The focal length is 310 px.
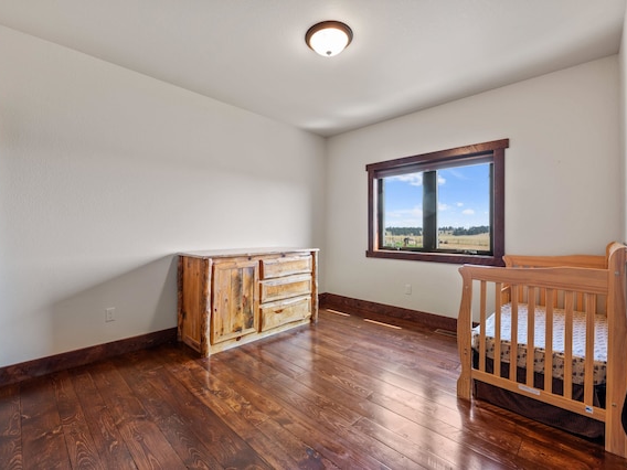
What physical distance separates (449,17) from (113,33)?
2.30m

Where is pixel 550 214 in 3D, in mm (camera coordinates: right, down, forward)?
(2080, -180, 2757)

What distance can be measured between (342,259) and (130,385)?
2909 millimetres

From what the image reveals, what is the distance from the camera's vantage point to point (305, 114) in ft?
12.0

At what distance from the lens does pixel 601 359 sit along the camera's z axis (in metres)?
1.67

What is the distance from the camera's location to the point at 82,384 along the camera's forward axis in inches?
82.3

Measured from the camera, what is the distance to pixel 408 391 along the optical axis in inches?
81.9

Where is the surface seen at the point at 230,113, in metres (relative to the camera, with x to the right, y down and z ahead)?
(-0.92, -1.35, 3.37)

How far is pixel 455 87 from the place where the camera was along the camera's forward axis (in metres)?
2.98

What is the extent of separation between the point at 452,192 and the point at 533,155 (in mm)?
817

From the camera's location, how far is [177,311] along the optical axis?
2956 mm

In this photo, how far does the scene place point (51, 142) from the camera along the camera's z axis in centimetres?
226

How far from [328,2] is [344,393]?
2.46 meters

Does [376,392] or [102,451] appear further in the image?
[376,392]

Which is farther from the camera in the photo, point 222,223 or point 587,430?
point 222,223

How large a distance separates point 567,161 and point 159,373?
3.74m

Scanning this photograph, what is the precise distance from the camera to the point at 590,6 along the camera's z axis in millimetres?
1929

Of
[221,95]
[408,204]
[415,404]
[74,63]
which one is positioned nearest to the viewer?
[415,404]

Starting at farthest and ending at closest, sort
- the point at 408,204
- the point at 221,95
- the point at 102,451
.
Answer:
the point at 408,204
the point at 221,95
the point at 102,451

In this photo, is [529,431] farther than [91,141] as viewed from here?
No

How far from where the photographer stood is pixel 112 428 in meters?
1.65

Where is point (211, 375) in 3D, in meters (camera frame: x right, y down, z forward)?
(-0.76, 1.05, 2.27)

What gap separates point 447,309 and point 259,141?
2.87 metres
